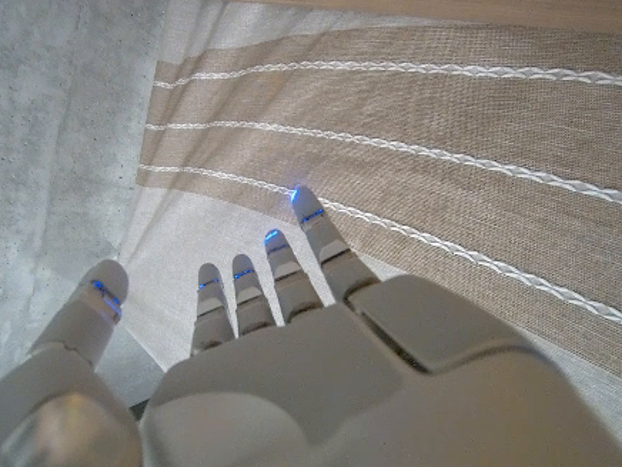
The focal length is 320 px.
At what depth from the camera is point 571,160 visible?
431 millimetres

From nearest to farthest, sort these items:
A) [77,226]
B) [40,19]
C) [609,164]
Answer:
[609,164]
[40,19]
[77,226]

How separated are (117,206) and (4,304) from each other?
1.352 feet

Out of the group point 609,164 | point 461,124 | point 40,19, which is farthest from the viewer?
point 40,19

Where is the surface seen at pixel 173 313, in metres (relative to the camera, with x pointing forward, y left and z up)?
(0.774, 0.361, -0.192)

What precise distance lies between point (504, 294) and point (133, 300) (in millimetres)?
887

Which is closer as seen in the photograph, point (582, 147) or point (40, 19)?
point (582, 147)

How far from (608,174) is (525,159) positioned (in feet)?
0.234

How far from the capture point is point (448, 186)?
486 mm

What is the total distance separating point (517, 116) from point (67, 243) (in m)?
1.074

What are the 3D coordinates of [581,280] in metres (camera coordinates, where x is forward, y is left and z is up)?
(0.417, -0.287, -0.049)

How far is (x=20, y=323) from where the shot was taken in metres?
0.810

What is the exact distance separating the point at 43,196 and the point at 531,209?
1.032 metres

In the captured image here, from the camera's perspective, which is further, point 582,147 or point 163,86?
point 163,86

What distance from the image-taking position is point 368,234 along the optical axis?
0.535m

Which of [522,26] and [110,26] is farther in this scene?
[110,26]

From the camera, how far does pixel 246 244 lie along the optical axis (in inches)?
26.16

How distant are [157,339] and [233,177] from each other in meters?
0.461

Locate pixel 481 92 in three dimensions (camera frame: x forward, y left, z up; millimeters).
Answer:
(479, -212, 168)

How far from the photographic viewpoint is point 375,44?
0.552 metres

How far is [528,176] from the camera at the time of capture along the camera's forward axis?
44.6 cm

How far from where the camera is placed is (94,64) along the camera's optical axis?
75.4 centimetres

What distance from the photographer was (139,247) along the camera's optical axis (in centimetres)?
88.0
